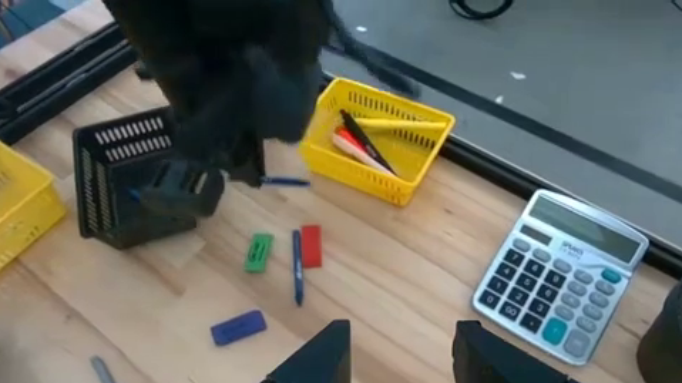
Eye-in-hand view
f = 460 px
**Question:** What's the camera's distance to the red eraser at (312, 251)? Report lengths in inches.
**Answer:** Along the camera's viewing axis, the red eraser at (312, 251) is 19.1 inches out.

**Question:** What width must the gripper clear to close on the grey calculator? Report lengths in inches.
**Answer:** The grey calculator is roughly 4.6 inches across.

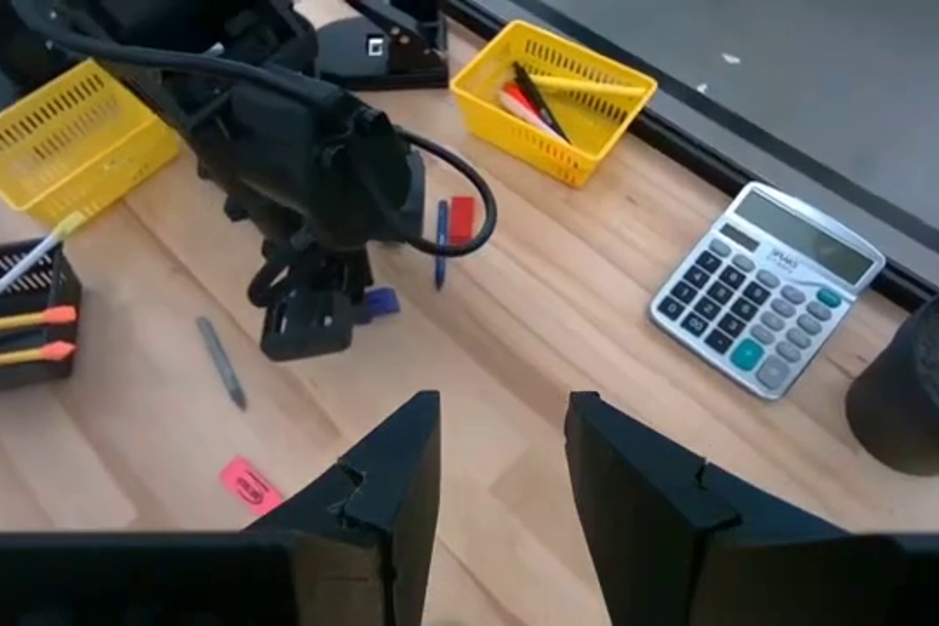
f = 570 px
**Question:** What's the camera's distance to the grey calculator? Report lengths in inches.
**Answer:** Along the camera's viewing axis, the grey calculator is 17.2 inches out.

